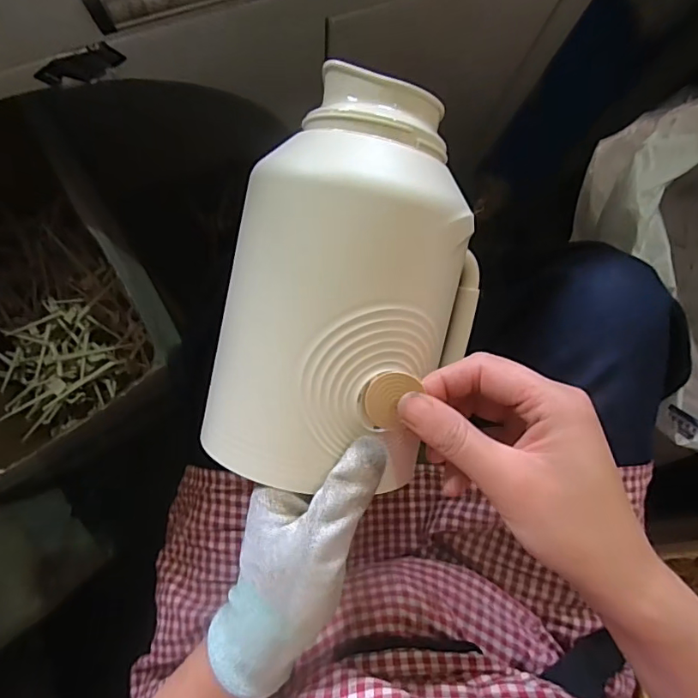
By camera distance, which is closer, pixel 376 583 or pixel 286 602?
pixel 286 602

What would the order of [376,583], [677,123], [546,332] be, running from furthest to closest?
[677,123], [546,332], [376,583]

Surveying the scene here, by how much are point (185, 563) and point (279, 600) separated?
0.658ft

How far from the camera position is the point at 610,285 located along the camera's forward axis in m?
0.38

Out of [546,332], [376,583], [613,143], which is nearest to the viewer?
[376,583]

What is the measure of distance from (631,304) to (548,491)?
21.7 centimetres

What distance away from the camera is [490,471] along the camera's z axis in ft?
0.76

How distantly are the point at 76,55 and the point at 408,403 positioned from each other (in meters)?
0.32

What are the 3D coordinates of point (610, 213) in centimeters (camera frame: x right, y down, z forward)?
(26.4, -13.6, 50.2)

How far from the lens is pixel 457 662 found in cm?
31.0

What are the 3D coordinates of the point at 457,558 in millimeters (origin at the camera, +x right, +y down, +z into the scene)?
(94, 181, 429)

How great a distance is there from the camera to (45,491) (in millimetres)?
752

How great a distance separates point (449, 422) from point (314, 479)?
3.00 inches

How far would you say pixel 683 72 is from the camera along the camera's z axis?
1.637ft

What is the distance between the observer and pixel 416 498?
437 millimetres

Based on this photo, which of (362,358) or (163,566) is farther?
(163,566)

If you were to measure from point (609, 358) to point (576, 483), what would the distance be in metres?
0.18

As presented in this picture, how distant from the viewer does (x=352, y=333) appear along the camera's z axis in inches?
9.69

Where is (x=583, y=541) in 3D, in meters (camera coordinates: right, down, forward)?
(0.102, 0.084, 0.217)

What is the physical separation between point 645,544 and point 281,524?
0.574ft

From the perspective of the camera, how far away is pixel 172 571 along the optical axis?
1.357 ft

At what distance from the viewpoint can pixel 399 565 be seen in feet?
1.23

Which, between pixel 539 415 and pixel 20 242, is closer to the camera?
pixel 539 415
